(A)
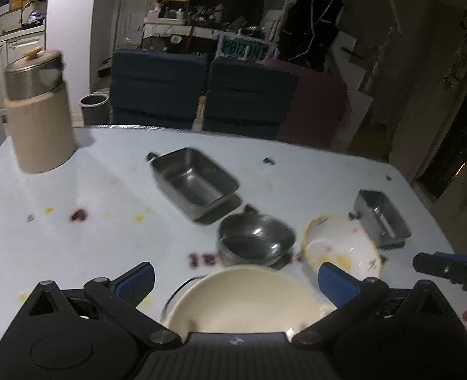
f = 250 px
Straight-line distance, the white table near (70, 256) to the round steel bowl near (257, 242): 281 millimeters.
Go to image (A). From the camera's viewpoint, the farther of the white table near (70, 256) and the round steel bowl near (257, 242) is the round steel bowl.
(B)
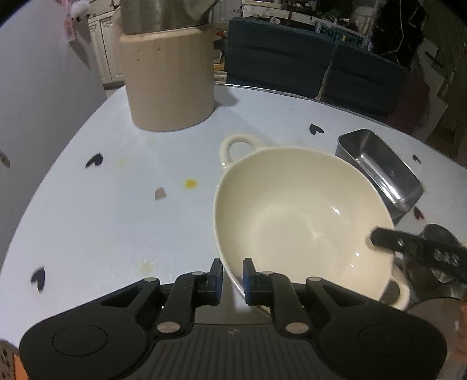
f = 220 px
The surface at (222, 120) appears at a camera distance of 328 millimeters.
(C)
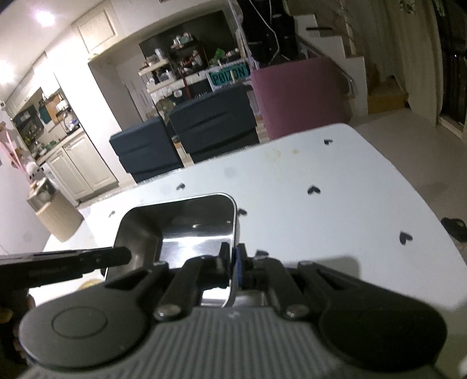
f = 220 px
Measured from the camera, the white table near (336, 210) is 363 millimeters away.
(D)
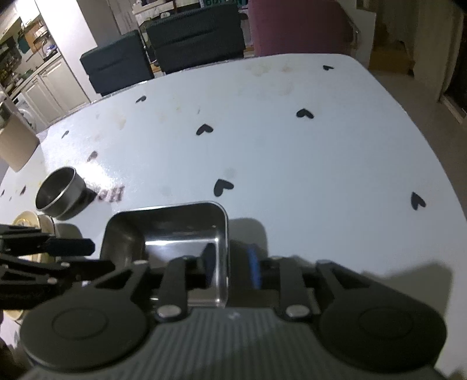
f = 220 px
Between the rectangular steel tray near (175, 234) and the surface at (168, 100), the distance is 299 millimeters.
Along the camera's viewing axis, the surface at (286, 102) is 321 millimeters out.
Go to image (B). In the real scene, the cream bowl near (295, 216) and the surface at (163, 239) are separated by 140 millimeters, point to point.
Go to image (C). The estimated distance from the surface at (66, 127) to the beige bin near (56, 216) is 2281 millimeters.
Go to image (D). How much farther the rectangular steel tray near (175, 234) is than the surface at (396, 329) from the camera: 157 millimeters.
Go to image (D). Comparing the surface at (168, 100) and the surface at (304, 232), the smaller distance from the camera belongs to the surface at (304, 232).
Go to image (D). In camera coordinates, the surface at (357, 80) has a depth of 338 millimeters.
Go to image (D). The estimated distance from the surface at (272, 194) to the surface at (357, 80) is 322 millimeters.
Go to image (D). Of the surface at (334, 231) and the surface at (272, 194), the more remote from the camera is the surface at (272, 194).
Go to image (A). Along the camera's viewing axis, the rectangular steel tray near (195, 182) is 460 millimeters out.
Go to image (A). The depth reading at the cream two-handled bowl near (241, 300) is 278 millimeters.
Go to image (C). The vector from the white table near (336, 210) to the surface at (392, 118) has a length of 2355 millimeters.
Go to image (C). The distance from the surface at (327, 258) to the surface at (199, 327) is 302 millimeters.
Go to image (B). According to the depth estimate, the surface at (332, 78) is 654 millimeters from the camera.
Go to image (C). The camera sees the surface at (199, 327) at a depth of 48 millimeters.
